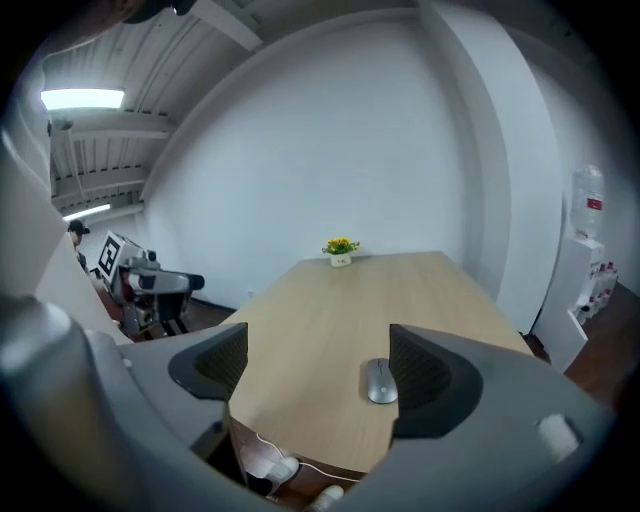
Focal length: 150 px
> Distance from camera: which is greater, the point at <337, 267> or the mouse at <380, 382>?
My answer is the point at <337, 267>.
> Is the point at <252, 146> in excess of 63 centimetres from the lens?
yes
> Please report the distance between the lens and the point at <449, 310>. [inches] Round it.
The depth is 15 inches.
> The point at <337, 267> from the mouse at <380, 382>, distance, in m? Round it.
approx 0.73 metres
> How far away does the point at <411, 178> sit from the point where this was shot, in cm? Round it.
Around 83 centimetres.
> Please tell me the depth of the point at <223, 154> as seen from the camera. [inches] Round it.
Roughly 45 inches from the viewpoint.
